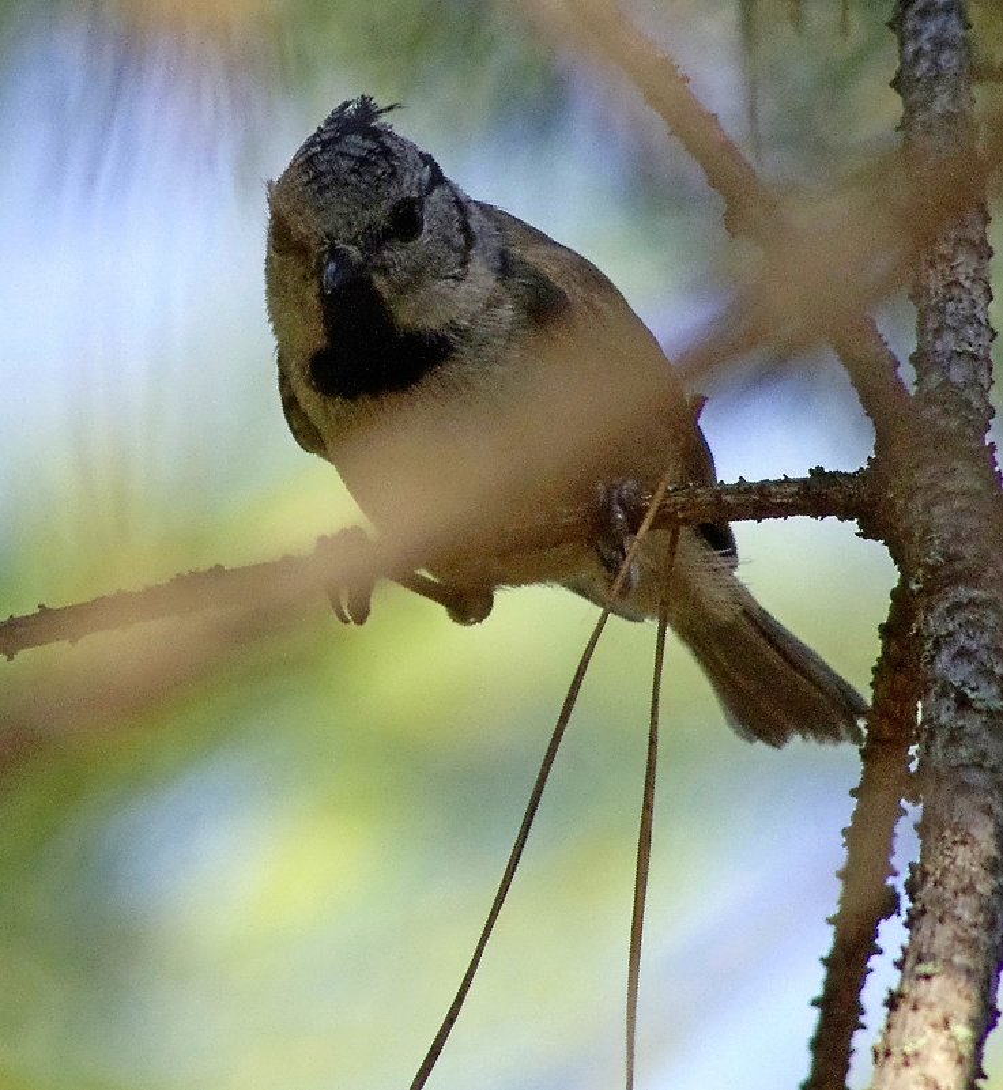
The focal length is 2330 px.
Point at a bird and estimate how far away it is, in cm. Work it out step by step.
Position in the image: (505, 411)
Edges: (282, 177), (826, 738)
Apparent size = √((826 − 282)² + (738 − 177)²) = 781 px
Real size ≈ 10.3 cm
Depth = focal length × real size ÷ apparent size = 2330 × 10.3 ÷ 781 = 30.7 cm
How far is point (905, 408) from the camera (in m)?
0.214
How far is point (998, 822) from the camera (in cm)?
17.8
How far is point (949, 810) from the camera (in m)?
0.180
